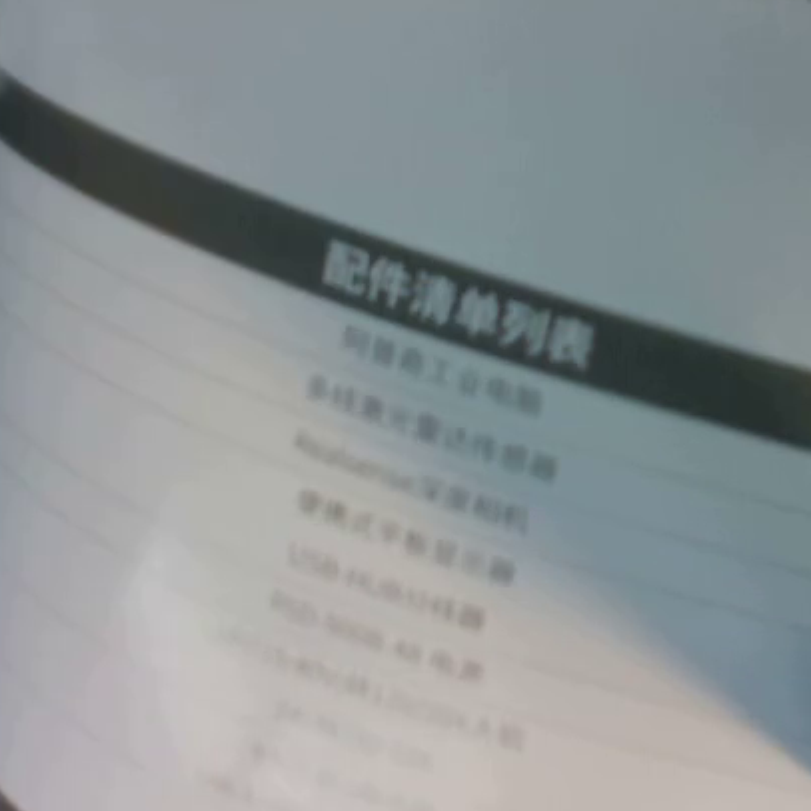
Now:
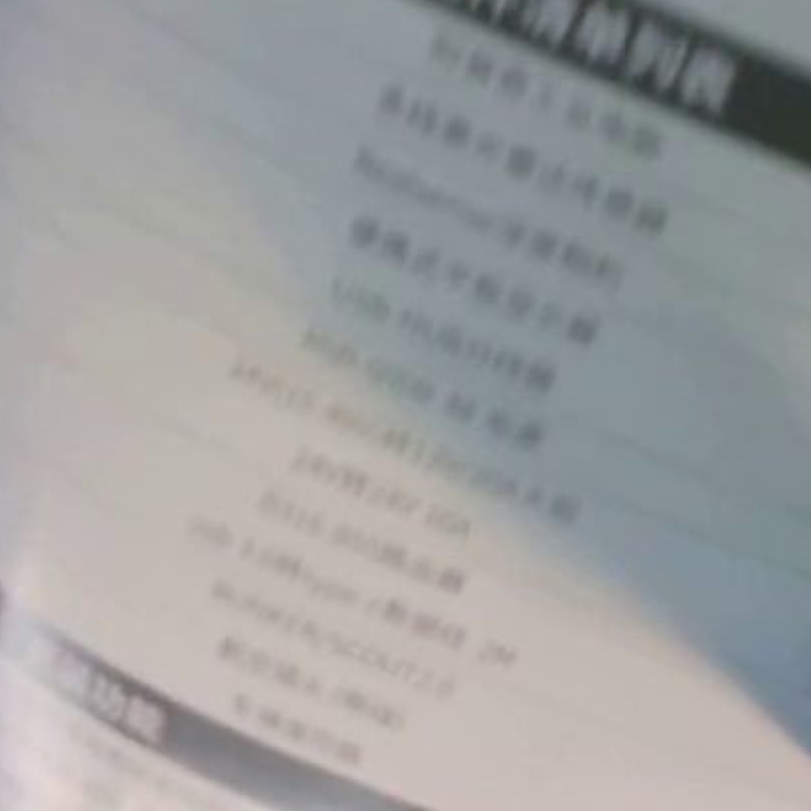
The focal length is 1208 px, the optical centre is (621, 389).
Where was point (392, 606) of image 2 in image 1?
out of view
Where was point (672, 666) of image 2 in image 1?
out of view
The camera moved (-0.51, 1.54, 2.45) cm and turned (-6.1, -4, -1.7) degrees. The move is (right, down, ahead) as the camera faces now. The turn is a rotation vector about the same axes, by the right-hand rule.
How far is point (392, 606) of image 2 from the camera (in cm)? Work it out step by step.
Same point in image 1: out of view, so can't triangulate
Estimated depth ≈ 12.8 cm
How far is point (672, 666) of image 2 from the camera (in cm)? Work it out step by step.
Same point in image 1: out of view, so can't triangulate
Estimated depth ≈ 12.3 cm
